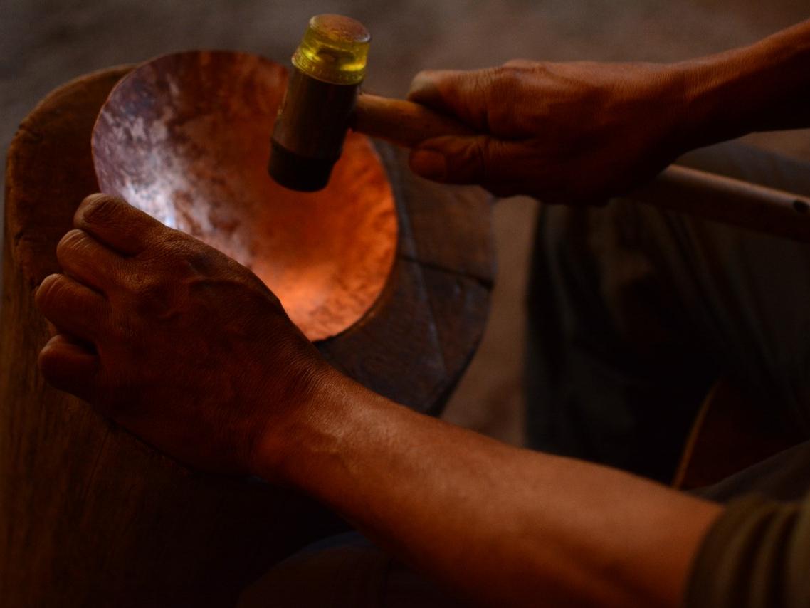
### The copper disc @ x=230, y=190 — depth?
65.4 cm

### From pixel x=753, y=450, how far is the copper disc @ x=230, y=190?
34.3 cm

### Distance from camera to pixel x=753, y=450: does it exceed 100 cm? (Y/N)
N

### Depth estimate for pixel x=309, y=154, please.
57.7 cm

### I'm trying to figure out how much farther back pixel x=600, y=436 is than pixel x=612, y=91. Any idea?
23.1 cm

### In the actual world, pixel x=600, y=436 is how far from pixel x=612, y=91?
31.3 cm

